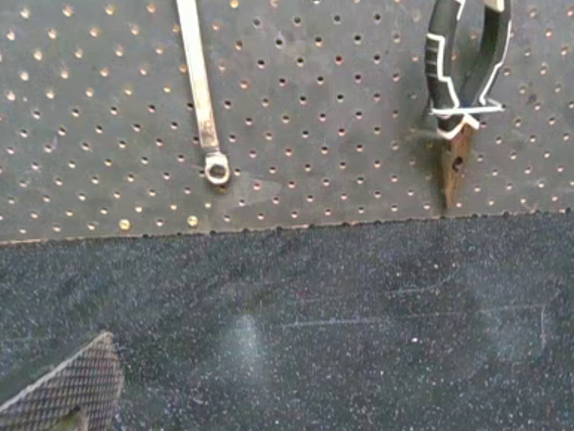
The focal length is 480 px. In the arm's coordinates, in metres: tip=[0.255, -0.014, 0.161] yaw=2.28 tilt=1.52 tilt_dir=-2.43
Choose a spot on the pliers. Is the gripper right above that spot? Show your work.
Pliers: pixel (460, 104)
Going straight down, the gripper lands: below the picture
Error right in the picture: about 0.062 m
Error up in the picture: about 0.237 m
Picture right, in the arm's axes = (cos(yaw), sin(yaw)) = (cos(2.28), sin(2.28)) = (-0.651, 0.759)
Picture up, in the arm's axes = (-sin(yaw), cos(yaw)) = (-0.759, -0.651)
Move = error right * picture right + error up * picture up = 0.062 * (-0.651, 0.759) + 0.237 * (-0.759, -0.651) = (-0.220, -0.107) m
Target = tip + move = (0.255, -0.014) + (-0.220, -0.107) = (0.035, -0.121) m
Distance to move = sqrt((-0.220)^2 + (-0.107)^2) = 0.245 m
Lined up (within 0.02 m)? 0.245 >= 0.02, so no
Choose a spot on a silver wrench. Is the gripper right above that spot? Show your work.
Silver wrench: pixel (205, 135)
Going straight down, the gripper lands: below the picture
Error right in the picture: about -0.111 m
Error up in the picture: about 0.238 m
Picture right, in the arm's axes = (cos(yaw), sin(yaw)) = (cos(2.28), sin(2.28)) = (-0.651, 0.759)
Picture up, in the arm's axes = (-sin(yaw), cos(yaw)) = (-0.759, -0.651)
Move = error right * picture right + error up * picture up = -0.111 * (-0.651, 0.759) + 0.238 * (-0.759, -0.651) = (-0.108, -0.239) m
Target = tip + move = (0.255, -0.014) + (-0.108, -0.239) = (0.147, -0.253) m
Distance to move = sqrt((-0.108)^2 + (-0.239)^2) = 0.262 m
Lined up (within 0.02 m)? 0.262 >= 0.02, so no
